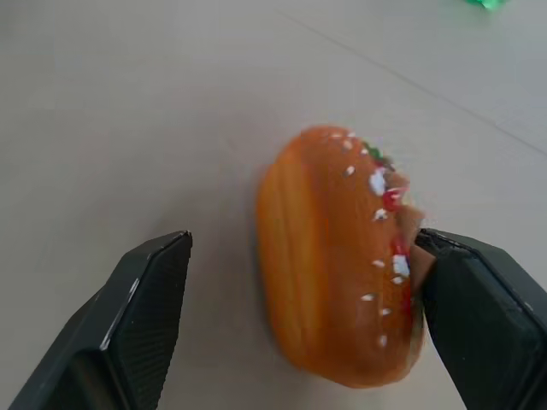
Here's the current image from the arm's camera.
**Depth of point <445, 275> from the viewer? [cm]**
Looks like 7.7 cm.

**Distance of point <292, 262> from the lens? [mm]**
Close to 97 mm.

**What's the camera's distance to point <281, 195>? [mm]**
It's about 106 mm away.

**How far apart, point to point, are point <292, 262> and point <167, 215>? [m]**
Approximately 0.055 m.

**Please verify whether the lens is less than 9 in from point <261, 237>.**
Yes.

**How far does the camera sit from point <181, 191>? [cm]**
It's 13.4 cm away.

